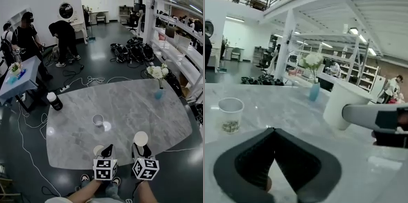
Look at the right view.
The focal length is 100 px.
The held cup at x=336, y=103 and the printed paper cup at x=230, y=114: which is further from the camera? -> The farther one is the printed paper cup.
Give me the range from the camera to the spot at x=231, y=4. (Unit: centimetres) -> About 235.6 cm from the camera.
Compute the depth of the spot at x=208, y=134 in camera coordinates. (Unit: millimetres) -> Around 208 mm.
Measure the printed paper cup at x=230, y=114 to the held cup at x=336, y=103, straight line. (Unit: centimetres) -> roughly 23.4 cm
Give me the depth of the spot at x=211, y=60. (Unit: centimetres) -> Approximately 197.0 cm.
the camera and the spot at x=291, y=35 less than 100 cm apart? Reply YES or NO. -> NO
